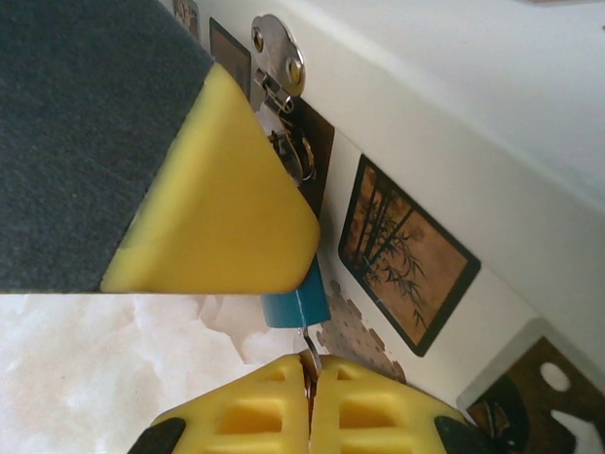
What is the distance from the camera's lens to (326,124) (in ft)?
0.224

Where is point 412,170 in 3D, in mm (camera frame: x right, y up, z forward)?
(15, 8, 54)

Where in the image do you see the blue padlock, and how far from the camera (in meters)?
(294, 307), 0.082 meters

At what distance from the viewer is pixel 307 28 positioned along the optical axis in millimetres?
65

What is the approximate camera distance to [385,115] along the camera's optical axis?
2.16 inches

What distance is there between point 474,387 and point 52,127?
71 millimetres

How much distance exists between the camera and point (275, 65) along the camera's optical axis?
3.07 inches

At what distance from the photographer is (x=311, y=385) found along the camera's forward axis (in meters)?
0.077

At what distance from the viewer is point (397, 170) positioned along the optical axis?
0.057 m

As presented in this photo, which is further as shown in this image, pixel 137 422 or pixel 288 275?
pixel 137 422

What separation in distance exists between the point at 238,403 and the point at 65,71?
2.34 inches

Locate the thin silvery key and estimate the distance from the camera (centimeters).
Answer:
(310, 349), 8.8 centimeters

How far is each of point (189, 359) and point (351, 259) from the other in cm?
12.2

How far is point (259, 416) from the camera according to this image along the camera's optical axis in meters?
0.072

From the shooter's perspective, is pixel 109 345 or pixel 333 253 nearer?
pixel 333 253

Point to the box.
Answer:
(498, 140)

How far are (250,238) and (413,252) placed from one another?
0.026 meters

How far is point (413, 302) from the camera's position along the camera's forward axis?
0.065 m

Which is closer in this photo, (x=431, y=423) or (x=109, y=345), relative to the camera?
(x=431, y=423)

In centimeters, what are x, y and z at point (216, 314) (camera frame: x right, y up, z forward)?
(-4.1, -4.2, 18.2)
